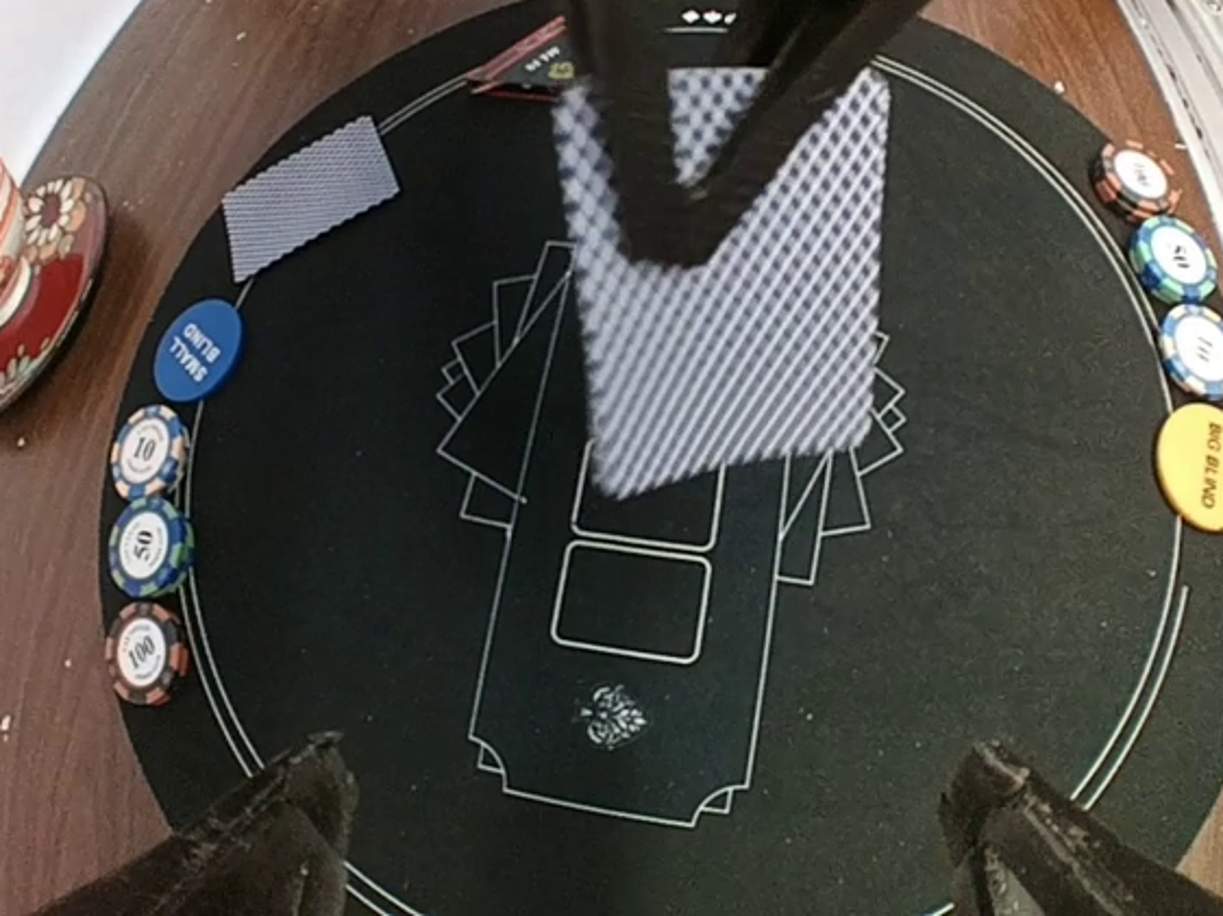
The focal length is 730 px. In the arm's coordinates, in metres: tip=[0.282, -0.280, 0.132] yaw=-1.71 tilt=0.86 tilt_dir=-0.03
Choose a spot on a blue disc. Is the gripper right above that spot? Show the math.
Blue disc: pixel (196, 355)
Going straight down, the gripper lands at: (695, 759)
Offset right in the image ~ -0.207 m
Offset up in the image ~ 0.144 m
Image right, in the arm's axes = (cos(yaw), sin(yaw)) = (cos(-1.71), sin(-1.71)) = (-0.139, -0.990)
Image up, in the arm's axes = (-sin(yaw), cos(yaw)) = (0.990, -0.139)
Move = offset right * image right + offset up * image up = -0.207 * (-0.139, -0.990) + 0.144 * (0.990, -0.139) = (0.171, 0.185) m
New position = tip + move = (0.282, -0.280) + (0.171, 0.185) = (0.453, -0.095) m
Distance to move = sqrt(0.171**2 + 0.185**2) = 0.252 m
Lined up (within 0.02 m)? 0.252 >= 0.02, so no
